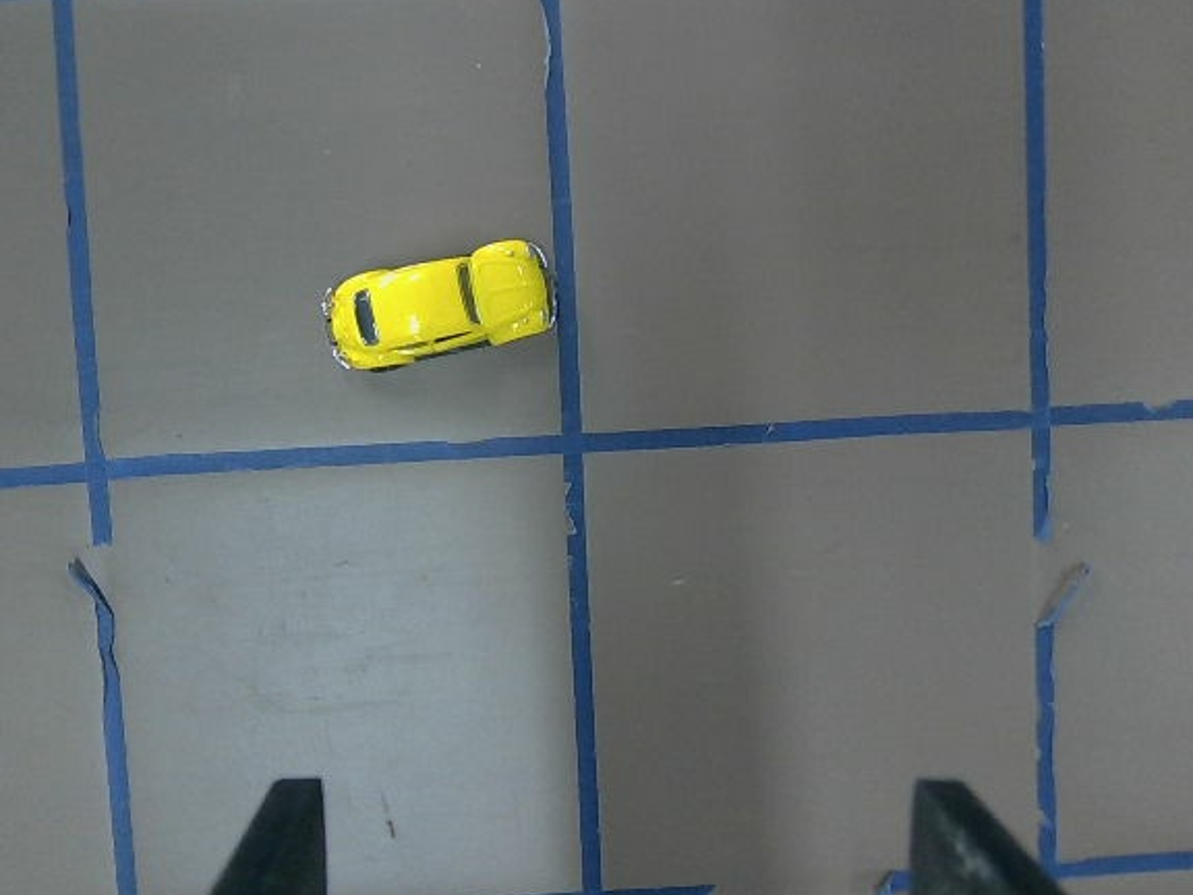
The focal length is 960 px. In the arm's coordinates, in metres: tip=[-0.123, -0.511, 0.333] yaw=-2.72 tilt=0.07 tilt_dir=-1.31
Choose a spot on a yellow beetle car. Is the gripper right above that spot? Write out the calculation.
Yellow beetle car: at (398, 318)
Spot straight below the gripper: (553, 546)
Error right in the picture ≈ -0.074 m
Error up in the picture ≈ 0.113 m
Picture right, in the arm's axes = (cos(yaw), sin(yaw)) = (cos(-2.72), sin(-2.72)) = (-0.912, -0.409)
Picture up, in the arm's axes = (-sin(yaw), cos(yaw)) = (0.409, -0.912)
Move = error right × picture right + error up × picture up = -0.074 × (-0.912, -0.409) + 0.113 × (0.409, -0.912) = (0.114, -0.073) m
Target = tip + move = (-0.123, -0.511) + (0.114, -0.073) = (-0.009, -0.584) m
Length of the move = √(0.114² + (-0.073)²) = 0.135 m
Lined up (within 0.02 m)? 0.135 ≥ 0.02, so no
